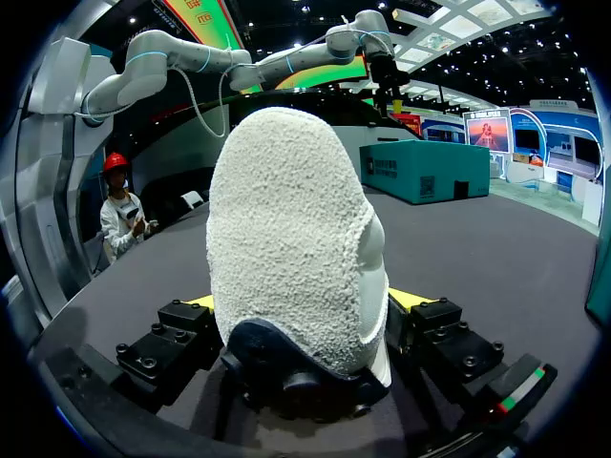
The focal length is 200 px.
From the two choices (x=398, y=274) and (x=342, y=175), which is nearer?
(x=342, y=175)

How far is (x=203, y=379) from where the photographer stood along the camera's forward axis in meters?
0.079

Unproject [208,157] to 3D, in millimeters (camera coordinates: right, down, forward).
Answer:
(-1297, -816, 2344)

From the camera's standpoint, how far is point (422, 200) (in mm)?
392

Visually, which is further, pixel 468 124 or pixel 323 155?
pixel 468 124

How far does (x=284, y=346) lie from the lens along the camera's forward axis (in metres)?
0.046

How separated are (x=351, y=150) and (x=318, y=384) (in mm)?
2676

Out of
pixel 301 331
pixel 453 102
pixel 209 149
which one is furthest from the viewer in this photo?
pixel 453 102

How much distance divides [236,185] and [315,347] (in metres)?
0.052

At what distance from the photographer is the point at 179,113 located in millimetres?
2190

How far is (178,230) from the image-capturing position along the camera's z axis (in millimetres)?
409

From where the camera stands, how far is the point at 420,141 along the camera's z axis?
0.353m

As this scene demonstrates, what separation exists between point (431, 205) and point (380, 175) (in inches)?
7.95

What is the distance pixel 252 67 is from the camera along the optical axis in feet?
1.816

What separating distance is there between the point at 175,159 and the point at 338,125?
7.441 feet

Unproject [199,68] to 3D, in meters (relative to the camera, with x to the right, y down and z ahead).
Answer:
(-0.335, -0.470, 0.426)

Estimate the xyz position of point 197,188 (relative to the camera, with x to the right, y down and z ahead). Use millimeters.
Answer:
(-1468, -421, 2389)

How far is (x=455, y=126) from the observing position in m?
5.136

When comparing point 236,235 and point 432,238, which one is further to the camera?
point 432,238

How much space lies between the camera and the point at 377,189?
0.590 meters

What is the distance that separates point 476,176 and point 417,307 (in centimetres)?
53.1

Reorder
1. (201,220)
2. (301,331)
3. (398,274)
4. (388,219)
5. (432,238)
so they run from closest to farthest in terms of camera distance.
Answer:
1. (301,331)
2. (398,274)
3. (432,238)
4. (388,219)
5. (201,220)

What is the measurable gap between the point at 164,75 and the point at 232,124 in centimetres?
234.6
